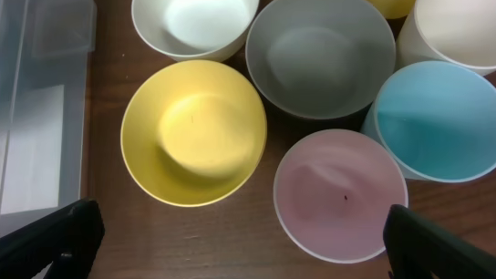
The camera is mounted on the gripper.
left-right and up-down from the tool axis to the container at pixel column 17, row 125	Left by 230 mm, then down by 61 mm.
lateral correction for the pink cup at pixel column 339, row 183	Right.
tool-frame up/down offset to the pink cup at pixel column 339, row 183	Down by 82 mm.
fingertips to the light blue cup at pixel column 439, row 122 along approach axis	138 mm.
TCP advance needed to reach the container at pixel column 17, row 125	199 mm.
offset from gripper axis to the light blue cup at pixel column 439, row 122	Right by 157 mm, then down by 28 mm.
